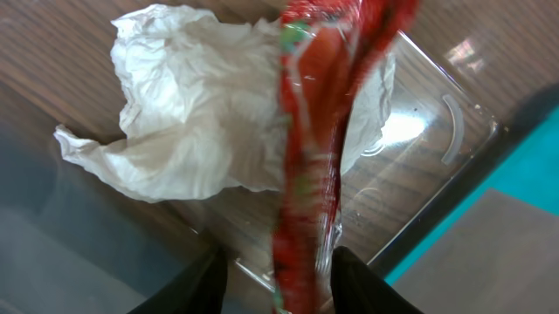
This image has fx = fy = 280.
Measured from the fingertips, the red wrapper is 7.7 centimetres away.
